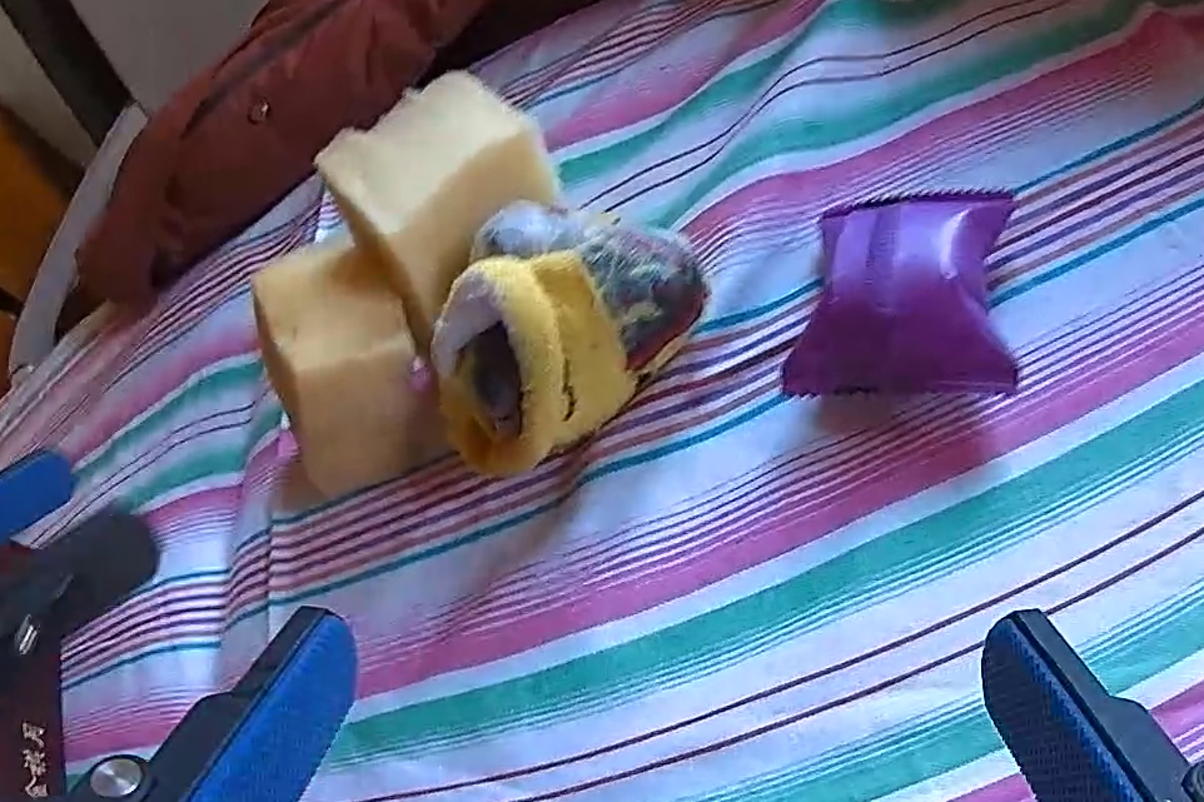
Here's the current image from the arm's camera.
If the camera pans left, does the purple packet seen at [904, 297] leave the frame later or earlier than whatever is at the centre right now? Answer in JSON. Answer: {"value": "earlier"}
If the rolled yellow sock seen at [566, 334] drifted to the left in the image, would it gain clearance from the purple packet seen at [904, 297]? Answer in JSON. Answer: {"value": "yes"}
